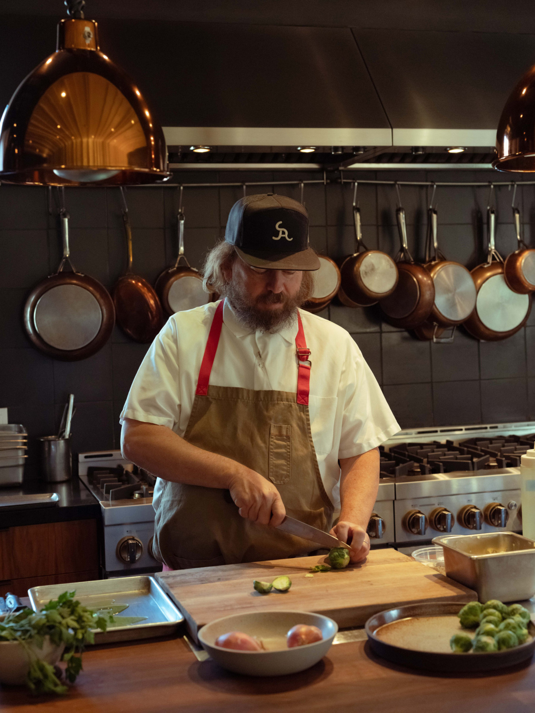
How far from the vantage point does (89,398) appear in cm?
293

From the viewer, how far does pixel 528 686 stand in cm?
101

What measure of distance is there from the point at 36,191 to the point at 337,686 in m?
2.34

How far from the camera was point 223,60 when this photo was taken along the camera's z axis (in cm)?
247

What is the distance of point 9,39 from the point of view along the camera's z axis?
7.55 ft

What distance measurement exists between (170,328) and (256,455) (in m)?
0.37

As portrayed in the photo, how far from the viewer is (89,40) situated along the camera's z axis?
1.24 metres

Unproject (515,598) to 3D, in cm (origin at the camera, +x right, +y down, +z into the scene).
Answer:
(44, 43, 133)

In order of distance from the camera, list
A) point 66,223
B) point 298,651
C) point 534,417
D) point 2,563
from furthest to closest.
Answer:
1. point 534,417
2. point 66,223
3. point 2,563
4. point 298,651

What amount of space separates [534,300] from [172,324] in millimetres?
2181

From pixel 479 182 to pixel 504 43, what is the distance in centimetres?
66

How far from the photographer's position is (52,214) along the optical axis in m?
2.88

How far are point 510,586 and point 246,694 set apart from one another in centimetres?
55

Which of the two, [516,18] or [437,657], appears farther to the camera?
[516,18]

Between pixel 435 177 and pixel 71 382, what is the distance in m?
1.79

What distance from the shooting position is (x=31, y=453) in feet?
9.39

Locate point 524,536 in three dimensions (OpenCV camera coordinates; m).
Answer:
(0.50, 0.35, 1.47)

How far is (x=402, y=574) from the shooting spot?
56.2 inches

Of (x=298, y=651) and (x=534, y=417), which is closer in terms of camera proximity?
(x=298, y=651)

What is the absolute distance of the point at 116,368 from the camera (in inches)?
116

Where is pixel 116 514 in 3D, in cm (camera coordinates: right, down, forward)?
(-47, 49, 235)

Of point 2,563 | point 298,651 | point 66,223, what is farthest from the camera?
point 66,223

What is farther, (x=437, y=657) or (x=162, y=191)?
(x=162, y=191)
